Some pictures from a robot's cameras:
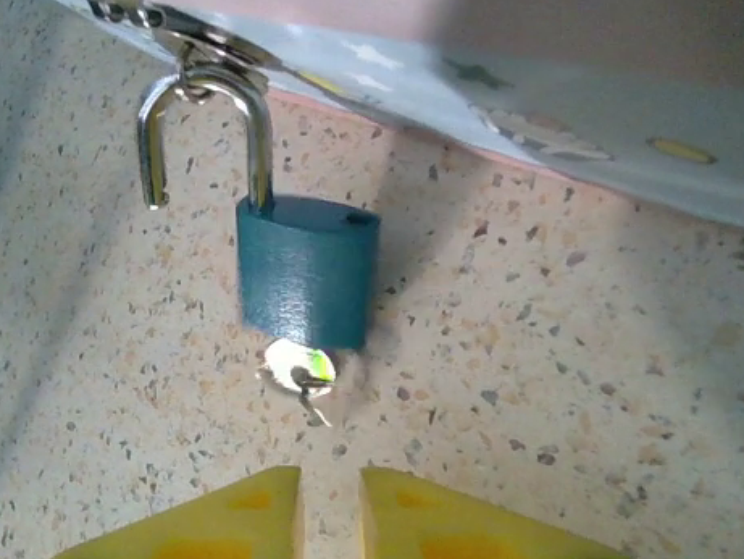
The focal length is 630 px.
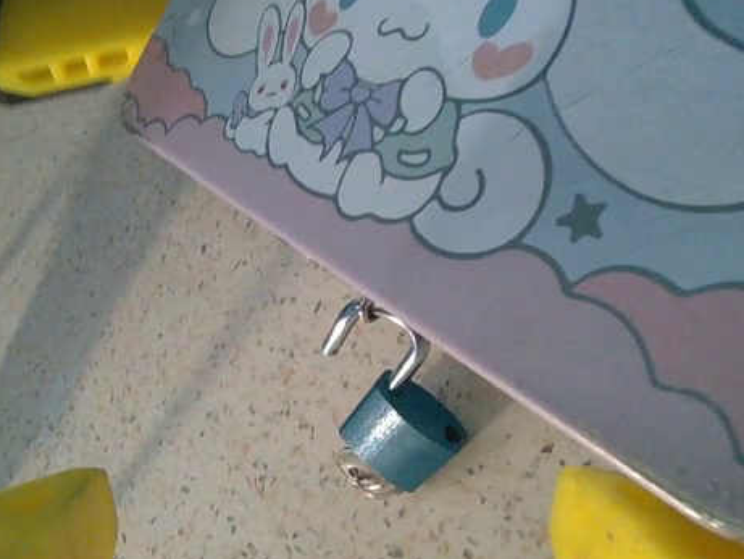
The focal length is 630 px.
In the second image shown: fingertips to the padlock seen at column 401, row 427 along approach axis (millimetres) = 47
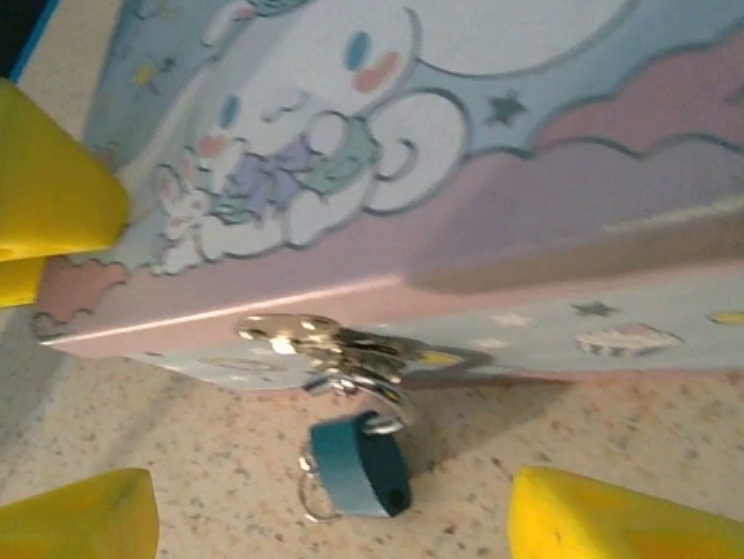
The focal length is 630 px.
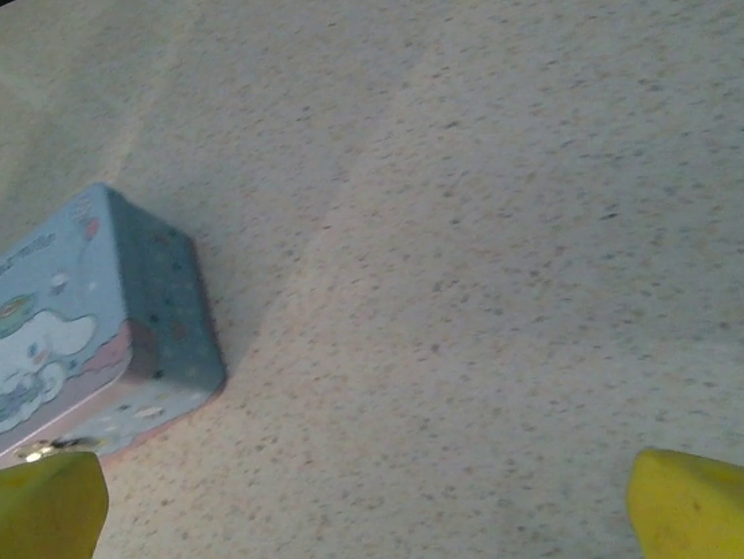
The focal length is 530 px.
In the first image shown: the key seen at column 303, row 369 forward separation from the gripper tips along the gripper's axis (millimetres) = 32
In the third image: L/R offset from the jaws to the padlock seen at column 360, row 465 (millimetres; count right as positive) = 7
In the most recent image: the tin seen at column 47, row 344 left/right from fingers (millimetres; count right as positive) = -165
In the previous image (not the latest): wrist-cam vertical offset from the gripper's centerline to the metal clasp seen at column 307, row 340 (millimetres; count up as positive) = 9
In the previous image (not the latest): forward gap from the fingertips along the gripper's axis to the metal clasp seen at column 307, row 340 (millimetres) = 29
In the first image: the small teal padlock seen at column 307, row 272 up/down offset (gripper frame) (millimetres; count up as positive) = 25
